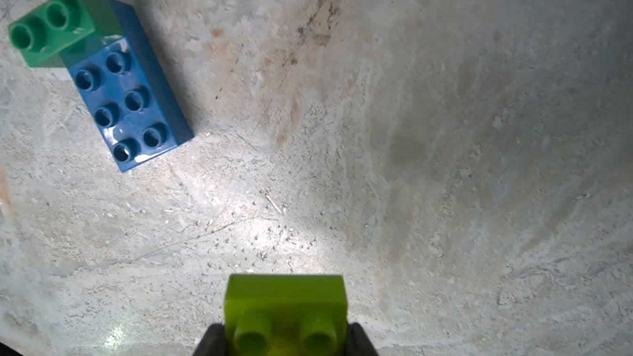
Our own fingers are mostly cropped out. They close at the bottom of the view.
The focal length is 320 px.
Laterally, the lime green lego brick at pixel (68, 28) lies away from the gripper tips by 3 in to the left.
Laterally, the blue brick at pixel (118, 77) lies away from the gripper tips by 3 in to the left.
In the camera picture, the vertical way to aim at the lime green lego brick at pixel (68, 28) is up.
In the camera picture, the vertical way to aim at the blue brick at pixel (118, 77) is up.
Measured from the camera, the lime green lego brick at pixel (68, 28) is 4 in away.
